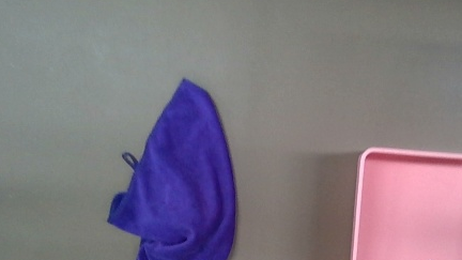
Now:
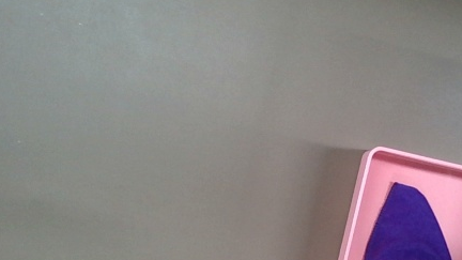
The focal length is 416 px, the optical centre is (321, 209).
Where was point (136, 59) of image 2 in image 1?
[112, 95]
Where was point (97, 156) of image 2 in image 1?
[89, 199]
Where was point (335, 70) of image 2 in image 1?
[316, 73]
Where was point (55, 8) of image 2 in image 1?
[24, 56]
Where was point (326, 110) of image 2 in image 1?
[313, 117]
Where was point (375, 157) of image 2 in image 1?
[371, 158]
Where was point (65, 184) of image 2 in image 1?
[62, 231]
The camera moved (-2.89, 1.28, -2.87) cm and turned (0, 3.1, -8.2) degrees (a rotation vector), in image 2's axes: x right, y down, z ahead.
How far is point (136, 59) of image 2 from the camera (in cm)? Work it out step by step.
Match in image 1: (112, 95)
Lens distortion: small
With the camera's turn undone = (112, 95) rotated by (0, -3.1, 8.2) degrees = (102, 61)
Shift in x = 102 - 136 = -34 px
Pixels from centre = 102 - 321 = -219 px
Depth = (focal length * move right - pixels from centre * move ahead) / shift = (416 * (-2.89) - (-219) * (-2.87)) / (-34) = (-1202.24 - 628.53) / (-34) = -1830.77 / (-34) = 53.8 cm
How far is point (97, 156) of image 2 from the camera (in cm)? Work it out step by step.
Match in image 1: (89, 199)
Lens distortion: small
With the camera's turn undone = (89, 199) rotated by (0, -3.1, 8.2) degrees = (63, 163)
Shift in x = 63 - 97 = -34 px
Pixels from centre = 63 - 321 = -258 px
Depth = (focal length * move right - pixels from centre * move ahead) / shift = (416 * (-2.89) - (-258) * (-2.87)) / (-34) = (-1202.24 - 740.46) / (-34) = -1942.7 / (-34) = 57.1 cm
